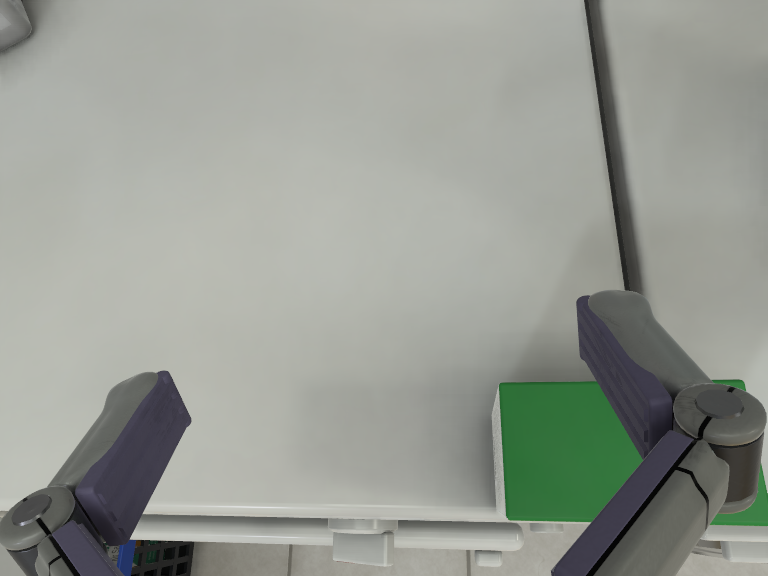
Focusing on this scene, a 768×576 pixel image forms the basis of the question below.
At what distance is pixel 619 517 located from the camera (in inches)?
2.80

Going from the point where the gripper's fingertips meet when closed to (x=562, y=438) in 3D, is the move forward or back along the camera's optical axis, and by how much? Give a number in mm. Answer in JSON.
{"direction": "forward", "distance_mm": 58}

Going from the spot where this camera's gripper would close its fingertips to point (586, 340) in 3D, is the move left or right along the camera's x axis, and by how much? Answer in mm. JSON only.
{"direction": "right", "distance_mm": 45}

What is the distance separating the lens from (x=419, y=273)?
0.300 meters

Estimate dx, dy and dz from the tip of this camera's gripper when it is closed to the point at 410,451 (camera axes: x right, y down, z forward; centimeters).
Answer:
(1.6, 6.2, 14.1)

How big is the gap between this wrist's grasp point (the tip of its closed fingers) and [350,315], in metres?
0.170

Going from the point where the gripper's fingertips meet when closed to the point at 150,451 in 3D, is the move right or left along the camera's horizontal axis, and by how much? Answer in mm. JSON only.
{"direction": "left", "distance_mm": 46}

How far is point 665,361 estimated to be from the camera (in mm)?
94

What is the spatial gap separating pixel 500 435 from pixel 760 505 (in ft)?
0.262

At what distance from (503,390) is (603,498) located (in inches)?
1.79

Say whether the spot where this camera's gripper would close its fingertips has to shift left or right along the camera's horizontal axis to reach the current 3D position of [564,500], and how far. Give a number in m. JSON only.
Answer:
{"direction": "right", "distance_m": 0.061}

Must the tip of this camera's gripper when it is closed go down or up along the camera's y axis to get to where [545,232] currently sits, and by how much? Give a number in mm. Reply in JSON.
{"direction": "up", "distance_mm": 46}

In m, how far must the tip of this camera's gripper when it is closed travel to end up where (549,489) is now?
0.092

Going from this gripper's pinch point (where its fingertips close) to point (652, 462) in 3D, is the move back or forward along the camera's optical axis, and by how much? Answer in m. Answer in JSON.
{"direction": "back", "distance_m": 0.051}

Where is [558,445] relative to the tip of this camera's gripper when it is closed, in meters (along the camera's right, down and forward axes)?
(0.061, 0.036, 0.057)

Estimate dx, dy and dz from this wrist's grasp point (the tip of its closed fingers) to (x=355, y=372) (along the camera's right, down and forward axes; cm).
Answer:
(-1.2, 2.7, 15.8)

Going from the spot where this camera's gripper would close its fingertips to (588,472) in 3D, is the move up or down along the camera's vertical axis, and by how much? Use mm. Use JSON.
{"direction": "down", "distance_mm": 44}

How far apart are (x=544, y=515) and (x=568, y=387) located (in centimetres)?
4.2

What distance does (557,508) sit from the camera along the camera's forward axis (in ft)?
0.588

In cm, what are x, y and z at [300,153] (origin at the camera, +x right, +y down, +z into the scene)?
(-5.1, -8.1, 33.8)
